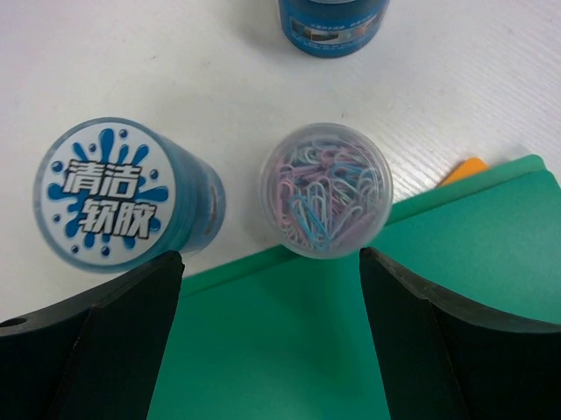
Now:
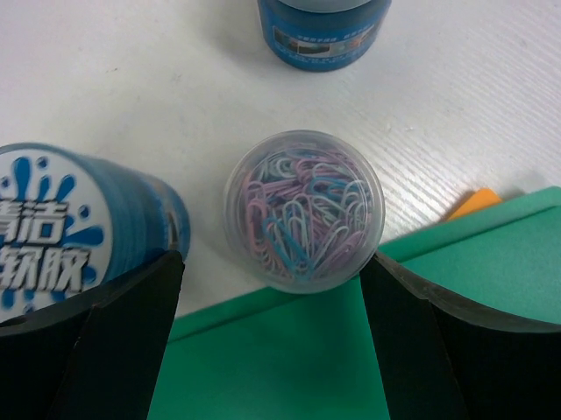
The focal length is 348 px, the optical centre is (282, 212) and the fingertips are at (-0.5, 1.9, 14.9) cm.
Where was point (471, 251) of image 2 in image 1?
[461, 210]
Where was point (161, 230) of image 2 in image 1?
[207, 199]
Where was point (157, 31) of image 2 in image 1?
[189, 24]
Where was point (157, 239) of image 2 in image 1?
[204, 206]
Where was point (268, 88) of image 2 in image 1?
[286, 72]
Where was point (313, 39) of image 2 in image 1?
[324, 27]
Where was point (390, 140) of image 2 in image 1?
[391, 117]
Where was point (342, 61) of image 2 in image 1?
[349, 48]
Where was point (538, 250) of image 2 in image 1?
[519, 208]
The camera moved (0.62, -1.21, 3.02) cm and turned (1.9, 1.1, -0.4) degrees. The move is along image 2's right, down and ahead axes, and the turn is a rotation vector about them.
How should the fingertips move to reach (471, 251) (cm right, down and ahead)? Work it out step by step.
Same point in image 1: (461, 210)
Lens distortion: small
Without the rotation = (461, 210) rotated by (-1.9, -1.1, 0.4) degrees = (453, 223)
Disparity in y = 223 - 251 = -28 px
Pixels from centre = 223 - 212 = 11 px
Depth = (focal length * move down - pixels from centre * move ahead) / disparity = (348 * (-1.21) - 11 * 3.02) / (-28) = (-421.08 - 33.22) / (-28) = -454.3 / (-28) = 16.2 cm
Right of the camera = (x - centre x) * depth / focal length = (471 - 282) * 16.2 / 348 = 8.8 cm
Down from the camera = (y - centre y) * depth / focal length = (251 - 212) * 16.2 / 348 = 1.8 cm
Offset = (right, down, depth) - fingertips = (8.8, 1.8, 16.2) - (-0.5, 1.9, 14.9) = (9.3, -0.1, 1.3) cm
Between the fingers? no
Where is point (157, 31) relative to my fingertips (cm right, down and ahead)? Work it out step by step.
Same point in image 1: (189, 24)
Lens distortion: small
Without the rotation = (189, 24) rotated by (-1.9, -1.1, 0.4) degrees = (185, 37)
Disparity in x = 185 - 157 = 28 px
Pixels from centre = 185 - 282 = -97 px
Depth = (focal length * move right - pixels from centre * move ahead) / disparity = (348 * 0.62 - (-97) * 3.02) / 28 = (215.76 - (-292.94)) / 28 = 508.7 / 28 = 18.2 cm
Right of the camera = (x - centre x) * depth / focal length = (157 - 282) * 18.2 / 348 = -6.5 cm
Down from the camera = (y - centre y) * depth / focal length = (31 - 212) * 18.2 / 348 = -9.5 cm
Offset = (right, down, depth) - fingertips = (-6.5, -9.5, 18.2) - (-0.5, 1.9, 14.9) = (-6.0, -11.4, 3.3) cm
Between the fingers? no
